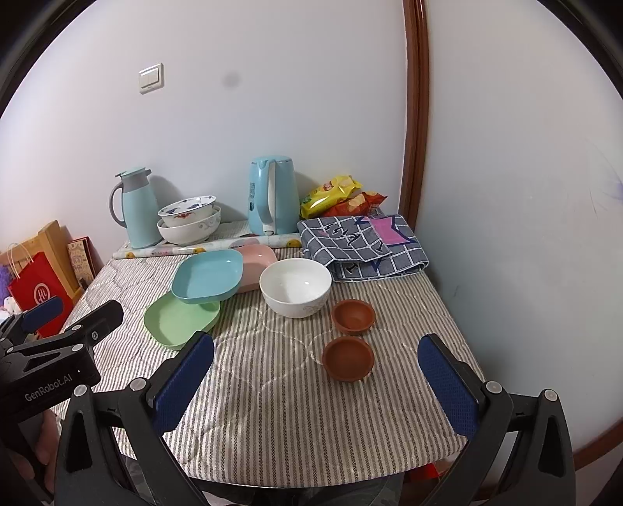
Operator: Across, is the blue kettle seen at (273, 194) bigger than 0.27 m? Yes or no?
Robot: No
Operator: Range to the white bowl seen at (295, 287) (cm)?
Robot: 44.3
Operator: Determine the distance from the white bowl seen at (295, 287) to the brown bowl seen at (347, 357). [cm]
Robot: 17.2
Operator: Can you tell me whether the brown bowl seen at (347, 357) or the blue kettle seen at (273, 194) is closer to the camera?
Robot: brown bowl
